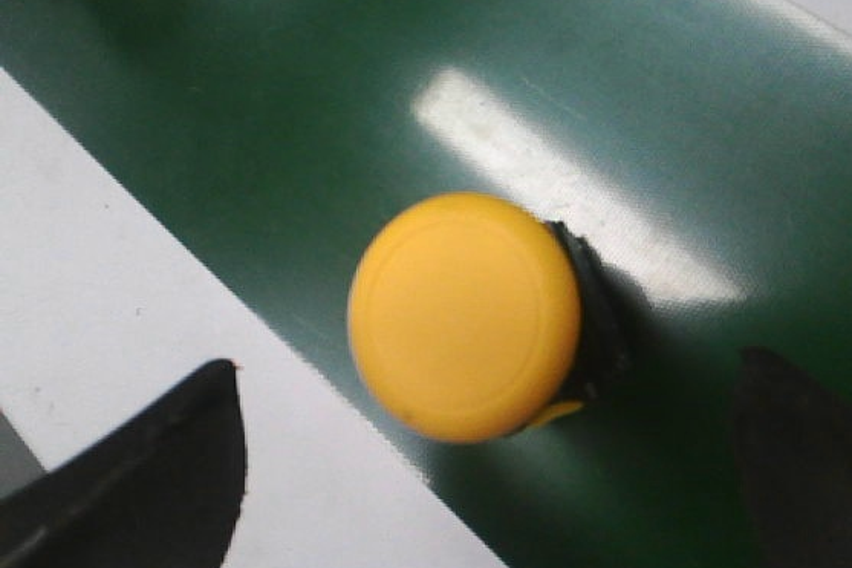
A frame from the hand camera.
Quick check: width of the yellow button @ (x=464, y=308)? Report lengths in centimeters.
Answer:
About 3.8 centimeters
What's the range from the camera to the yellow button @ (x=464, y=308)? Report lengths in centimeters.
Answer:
About 11.7 centimeters
